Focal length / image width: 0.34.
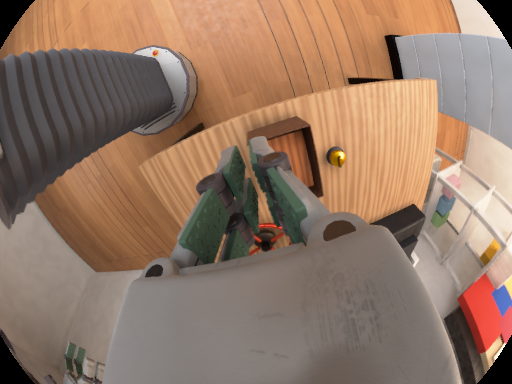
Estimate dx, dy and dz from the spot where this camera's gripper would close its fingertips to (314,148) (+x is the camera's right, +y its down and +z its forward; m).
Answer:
(0.148, -0.101, 0.289)

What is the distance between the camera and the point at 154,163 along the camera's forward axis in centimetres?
54.9

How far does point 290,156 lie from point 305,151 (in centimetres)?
4.4

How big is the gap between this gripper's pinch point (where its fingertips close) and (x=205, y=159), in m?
0.467

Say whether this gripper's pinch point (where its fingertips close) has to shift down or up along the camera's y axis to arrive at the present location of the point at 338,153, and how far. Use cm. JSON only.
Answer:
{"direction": "up", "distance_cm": 11.6}

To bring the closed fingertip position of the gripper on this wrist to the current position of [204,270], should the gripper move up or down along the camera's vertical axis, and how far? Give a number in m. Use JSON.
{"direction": "down", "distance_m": 0.032}

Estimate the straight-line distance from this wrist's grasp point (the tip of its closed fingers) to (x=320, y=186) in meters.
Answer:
0.412

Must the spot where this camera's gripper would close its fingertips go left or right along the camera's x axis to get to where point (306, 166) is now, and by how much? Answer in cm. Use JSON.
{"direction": "right", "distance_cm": 14.6}

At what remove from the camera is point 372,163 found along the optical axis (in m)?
0.583

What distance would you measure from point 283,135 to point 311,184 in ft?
0.587

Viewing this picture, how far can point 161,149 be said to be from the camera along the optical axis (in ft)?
4.186

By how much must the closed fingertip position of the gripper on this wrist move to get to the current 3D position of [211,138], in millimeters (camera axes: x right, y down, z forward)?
(-137, -157, 389)

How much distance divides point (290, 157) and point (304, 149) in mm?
45

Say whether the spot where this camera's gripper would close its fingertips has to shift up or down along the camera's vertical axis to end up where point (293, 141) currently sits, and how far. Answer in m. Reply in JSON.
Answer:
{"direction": "up", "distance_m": 0.124}

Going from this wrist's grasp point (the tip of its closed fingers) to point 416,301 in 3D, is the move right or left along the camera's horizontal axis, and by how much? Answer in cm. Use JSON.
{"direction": "right", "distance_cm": 2.8}

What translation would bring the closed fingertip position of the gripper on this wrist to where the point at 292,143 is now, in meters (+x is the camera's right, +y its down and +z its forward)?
(0.098, -0.120, 0.320)

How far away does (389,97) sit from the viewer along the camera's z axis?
0.437 meters

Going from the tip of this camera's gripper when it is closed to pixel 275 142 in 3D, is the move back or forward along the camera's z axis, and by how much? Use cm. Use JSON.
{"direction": "forward", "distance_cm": 31.7}

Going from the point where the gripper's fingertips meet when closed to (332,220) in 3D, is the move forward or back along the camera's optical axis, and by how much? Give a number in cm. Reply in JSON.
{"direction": "back", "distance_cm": 8.7}

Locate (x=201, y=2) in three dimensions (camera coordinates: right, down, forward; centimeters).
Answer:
(-37.7, -130.9, 66.5)
